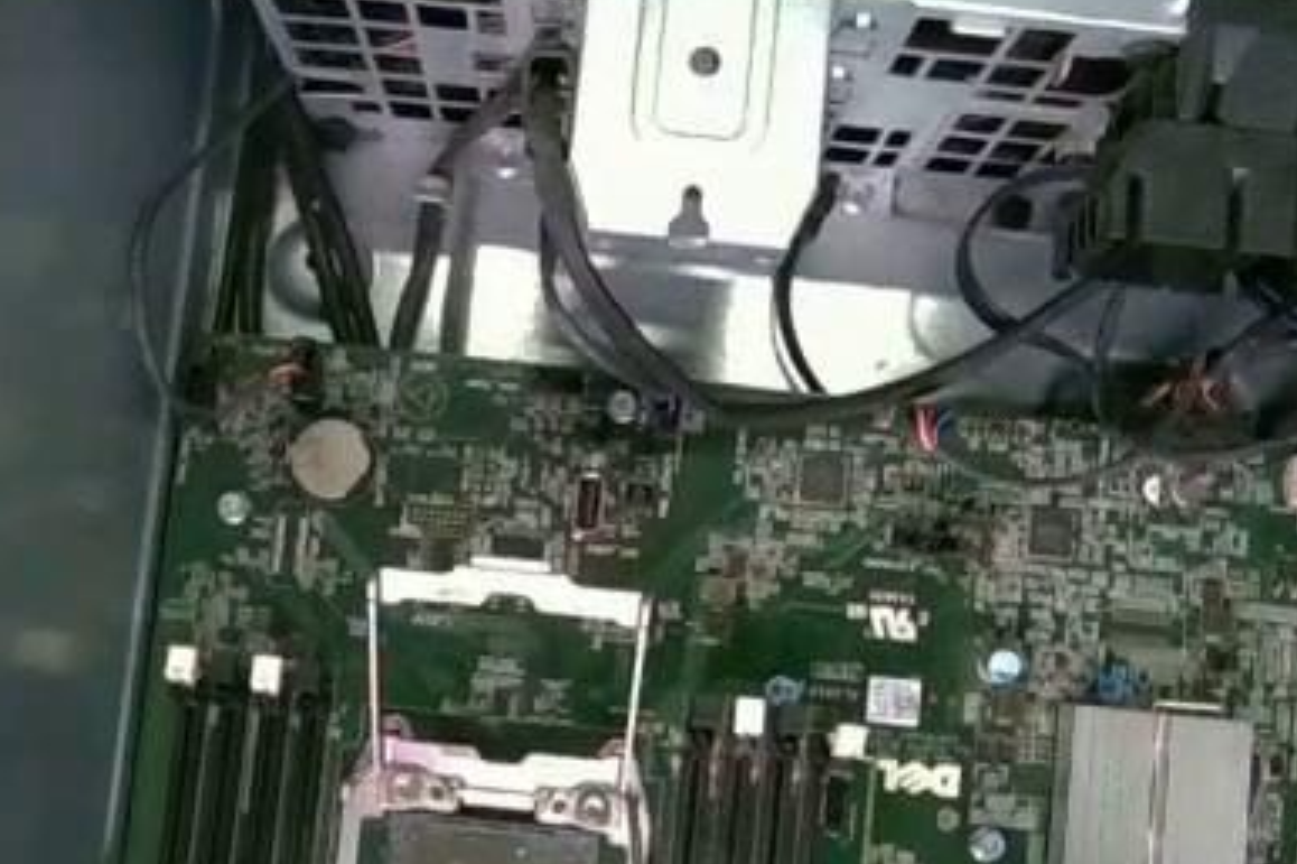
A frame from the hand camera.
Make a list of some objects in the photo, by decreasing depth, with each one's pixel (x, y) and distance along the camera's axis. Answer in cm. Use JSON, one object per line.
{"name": "black cable", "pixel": [428, 237], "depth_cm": 35.6}
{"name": "black cable", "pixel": [794, 358], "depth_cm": 34.1}
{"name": "black cable", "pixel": [159, 368], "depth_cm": 32.0}

